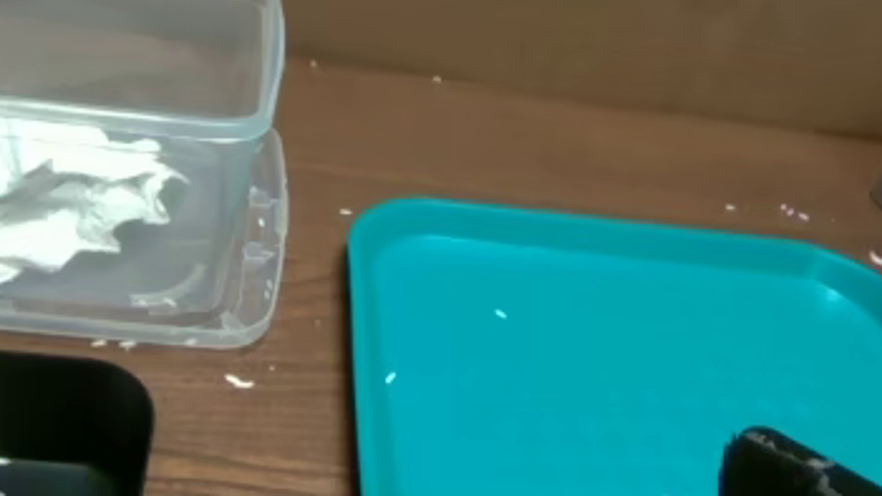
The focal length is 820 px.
1. Distance the end effector must still advance to draw even with the white tissue, in centimeters? Return JSON.
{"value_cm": 21.4}
2. How far do the fingertips need to slide left or right to match up with the white tissue, in centimeters? Return JSON. Count right as positive.
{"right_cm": -12.8}
3. Left or right: which way must the jaws travel to line up with the black rectangular plastic tray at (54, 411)? Return JSON.
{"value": "left"}
4. Along the approach direction, how far must the gripper still advance to reach the black rectangular plastic tray, in centimeters? Return JSON.
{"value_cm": 13.5}
